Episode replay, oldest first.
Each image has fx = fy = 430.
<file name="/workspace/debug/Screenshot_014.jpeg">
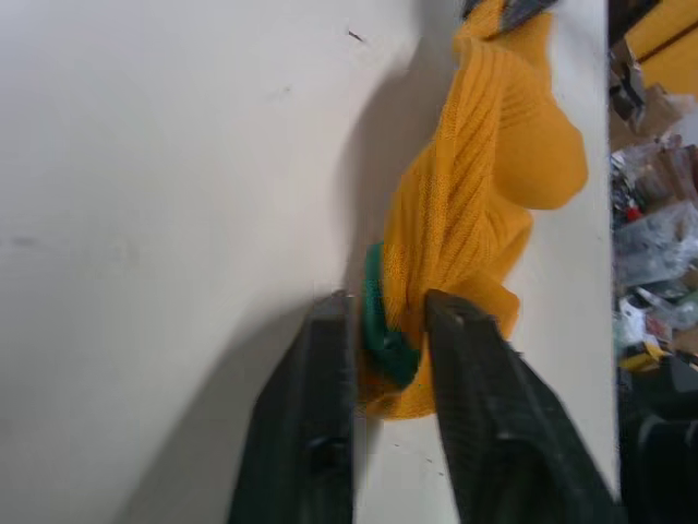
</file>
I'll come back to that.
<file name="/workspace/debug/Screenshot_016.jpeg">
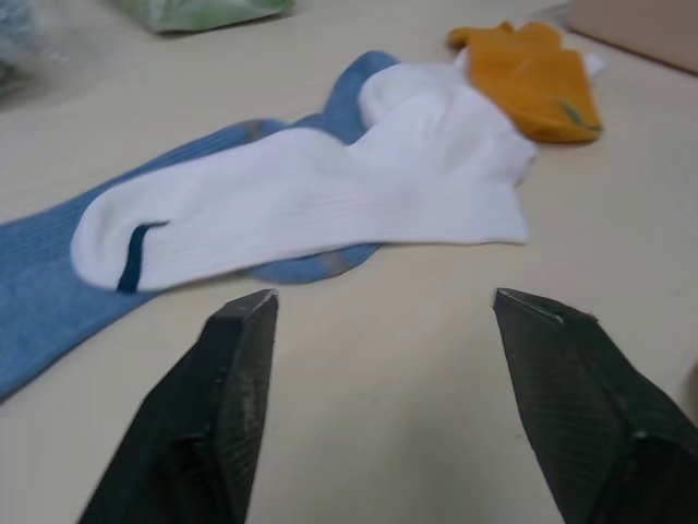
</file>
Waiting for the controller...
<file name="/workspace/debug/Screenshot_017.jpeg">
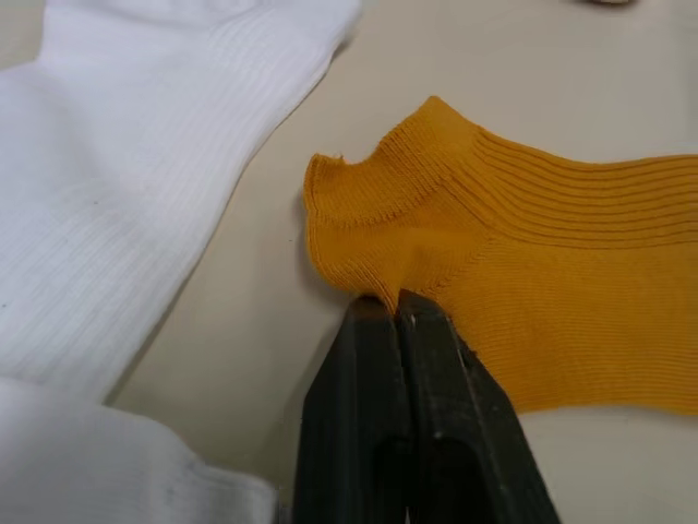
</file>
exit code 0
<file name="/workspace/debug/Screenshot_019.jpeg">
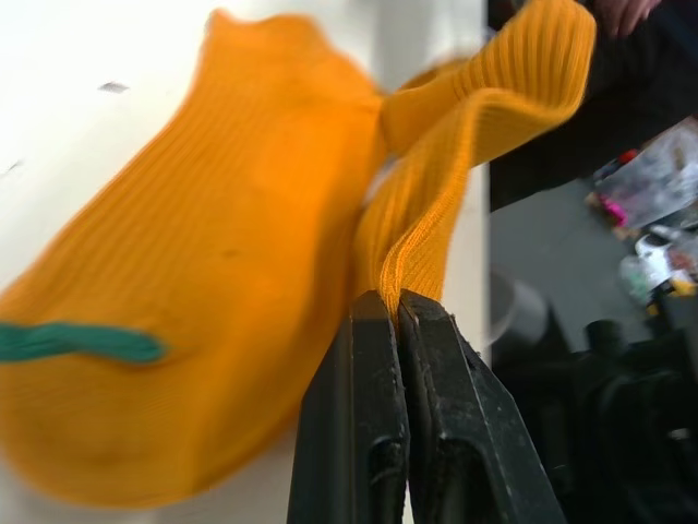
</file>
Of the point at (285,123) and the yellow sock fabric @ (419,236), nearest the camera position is the yellow sock fabric @ (419,236).
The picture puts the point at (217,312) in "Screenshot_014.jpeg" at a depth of 9 centimetres.
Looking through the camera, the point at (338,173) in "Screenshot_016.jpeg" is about 21 centimetres away.
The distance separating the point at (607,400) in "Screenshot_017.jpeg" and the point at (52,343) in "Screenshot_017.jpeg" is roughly 11 centimetres.
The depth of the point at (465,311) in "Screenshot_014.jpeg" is 8 centimetres.
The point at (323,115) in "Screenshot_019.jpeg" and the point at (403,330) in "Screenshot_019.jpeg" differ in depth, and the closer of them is the point at (403,330) in "Screenshot_019.jpeg".
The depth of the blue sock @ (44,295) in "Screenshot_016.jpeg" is 16 centimetres.
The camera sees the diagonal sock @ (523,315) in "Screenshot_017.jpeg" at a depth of 10 centimetres.
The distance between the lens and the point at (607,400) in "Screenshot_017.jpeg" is 9 centimetres.
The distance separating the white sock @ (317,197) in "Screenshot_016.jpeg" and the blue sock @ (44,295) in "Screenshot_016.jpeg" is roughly 11 centimetres.
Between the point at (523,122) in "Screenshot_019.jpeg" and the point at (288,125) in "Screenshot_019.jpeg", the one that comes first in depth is the point at (523,122) in "Screenshot_019.jpeg".
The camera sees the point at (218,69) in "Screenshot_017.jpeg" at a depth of 13 centimetres.
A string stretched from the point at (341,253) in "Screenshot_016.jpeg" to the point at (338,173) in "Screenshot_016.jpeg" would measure 5 centimetres.
